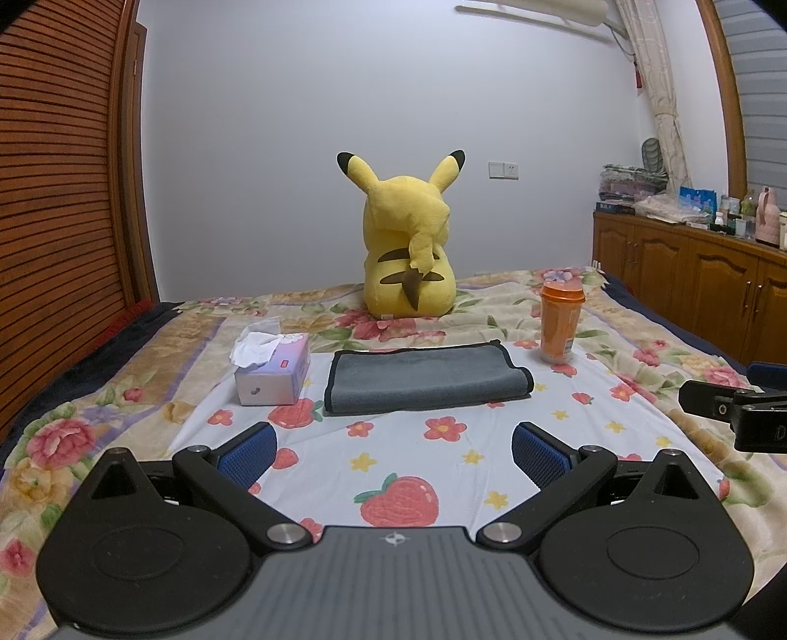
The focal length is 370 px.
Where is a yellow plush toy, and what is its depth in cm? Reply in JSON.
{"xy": [405, 246], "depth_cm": 85.8}
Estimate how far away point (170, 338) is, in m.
0.74
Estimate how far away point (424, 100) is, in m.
1.56
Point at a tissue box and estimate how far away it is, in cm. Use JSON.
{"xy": [272, 369], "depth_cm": 49.8}
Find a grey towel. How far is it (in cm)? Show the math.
Position in the image: (425, 379)
Endpoints: (326, 385), (529, 371)
Size in the image = sqrt((529 - 326)^2 + (385 - 371)^2) = 203 px
True size: about 30.2 cm
Depth = focal length * true size / size in the image = 370 * 30.2 / 203 = 55.0 cm
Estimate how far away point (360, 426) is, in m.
0.46
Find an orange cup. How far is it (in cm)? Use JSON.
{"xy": [560, 319], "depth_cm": 57.3}
